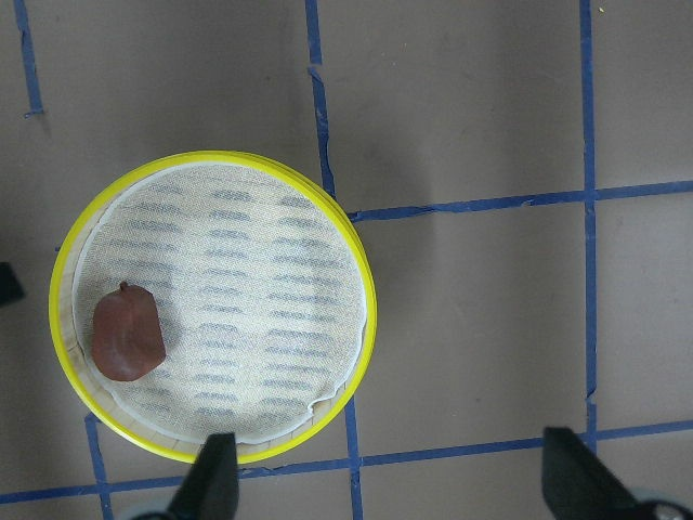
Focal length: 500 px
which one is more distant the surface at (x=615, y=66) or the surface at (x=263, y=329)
surface at (x=615, y=66)

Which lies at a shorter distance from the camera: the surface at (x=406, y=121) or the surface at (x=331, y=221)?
surface at (x=331, y=221)

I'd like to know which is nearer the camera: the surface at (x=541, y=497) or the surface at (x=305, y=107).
surface at (x=305, y=107)

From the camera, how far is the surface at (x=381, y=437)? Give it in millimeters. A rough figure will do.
488

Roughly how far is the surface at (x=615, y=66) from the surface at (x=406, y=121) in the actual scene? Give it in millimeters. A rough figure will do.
190

